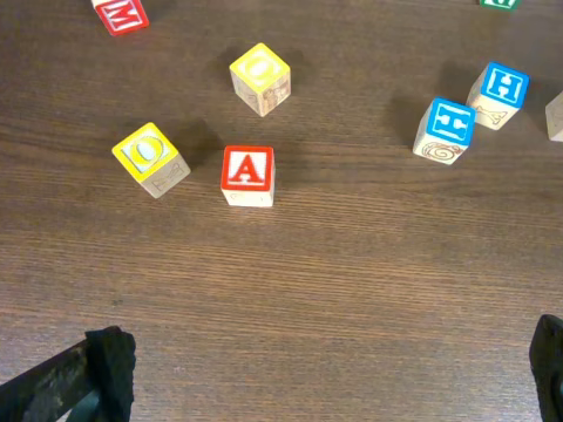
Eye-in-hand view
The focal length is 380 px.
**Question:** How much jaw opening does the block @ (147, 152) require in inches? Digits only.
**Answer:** 1.6

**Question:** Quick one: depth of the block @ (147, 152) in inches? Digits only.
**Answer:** 9.2

